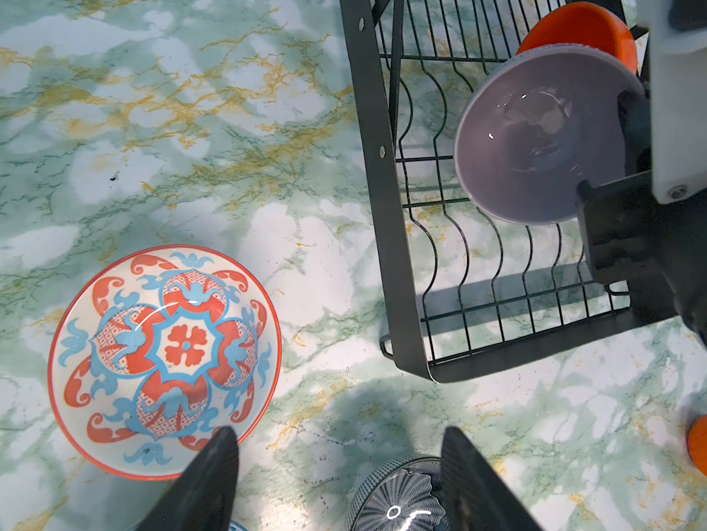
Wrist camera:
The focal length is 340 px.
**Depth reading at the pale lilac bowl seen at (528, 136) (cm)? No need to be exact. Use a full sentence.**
Along the camera's viewing axis, the pale lilac bowl seen at (528, 136) is 27 cm out.

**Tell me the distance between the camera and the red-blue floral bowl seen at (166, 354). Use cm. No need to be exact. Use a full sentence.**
The photo places the red-blue floral bowl seen at (166, 354) at a depth of 24 cm.

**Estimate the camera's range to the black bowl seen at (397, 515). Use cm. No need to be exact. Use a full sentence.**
The estimated depth of the black bowl seen at (397, 515) from the camera is 28 cm.

